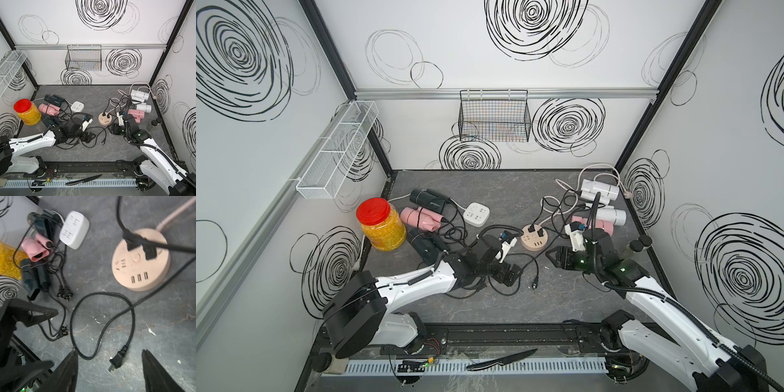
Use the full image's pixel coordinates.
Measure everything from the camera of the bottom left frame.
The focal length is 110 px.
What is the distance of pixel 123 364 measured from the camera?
0.214 metres

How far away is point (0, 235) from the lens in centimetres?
62.5

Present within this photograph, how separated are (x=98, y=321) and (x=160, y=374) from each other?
21.1cm

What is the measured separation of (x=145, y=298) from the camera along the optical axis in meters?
0.205

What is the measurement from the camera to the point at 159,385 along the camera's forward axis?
6.0 cm

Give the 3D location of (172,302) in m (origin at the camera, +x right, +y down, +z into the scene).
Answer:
(0.128, 0.013, 0.175)

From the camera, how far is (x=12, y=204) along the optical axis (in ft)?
2.116

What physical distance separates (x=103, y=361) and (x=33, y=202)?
0.894 metres

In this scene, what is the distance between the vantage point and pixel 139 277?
192mm

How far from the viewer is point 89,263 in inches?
12.70

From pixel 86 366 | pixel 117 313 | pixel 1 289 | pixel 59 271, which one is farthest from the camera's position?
pixel 1 289

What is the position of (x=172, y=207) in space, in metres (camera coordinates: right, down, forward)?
(0.145, -0.157, 0.197)

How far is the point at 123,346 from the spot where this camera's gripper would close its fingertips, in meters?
0.129

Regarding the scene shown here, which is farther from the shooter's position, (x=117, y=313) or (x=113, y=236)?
(x=113, y=236)

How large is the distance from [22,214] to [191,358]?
0.931 m

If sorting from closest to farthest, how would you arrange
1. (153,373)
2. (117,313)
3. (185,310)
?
(153,373), (185,310), (117,313)

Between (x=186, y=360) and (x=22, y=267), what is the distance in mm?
560

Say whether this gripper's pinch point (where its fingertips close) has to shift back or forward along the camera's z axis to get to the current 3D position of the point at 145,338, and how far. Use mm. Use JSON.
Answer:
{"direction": "forward", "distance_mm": 100}

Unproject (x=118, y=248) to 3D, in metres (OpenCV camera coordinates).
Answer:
(0.045, -0.090, 0.229)

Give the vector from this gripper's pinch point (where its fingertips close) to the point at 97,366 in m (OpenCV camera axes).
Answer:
(-0.012, 0.104, 0.158)

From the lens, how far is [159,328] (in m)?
0.182

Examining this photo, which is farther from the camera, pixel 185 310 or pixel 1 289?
pixel 1 289

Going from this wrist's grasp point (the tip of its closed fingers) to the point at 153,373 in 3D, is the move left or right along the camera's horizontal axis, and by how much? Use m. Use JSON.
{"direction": "right", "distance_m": 0.025}

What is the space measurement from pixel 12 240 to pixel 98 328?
27.74 inches

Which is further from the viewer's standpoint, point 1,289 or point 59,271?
point 1,289

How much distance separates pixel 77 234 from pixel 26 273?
256 mm

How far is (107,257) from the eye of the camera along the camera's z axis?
282mm
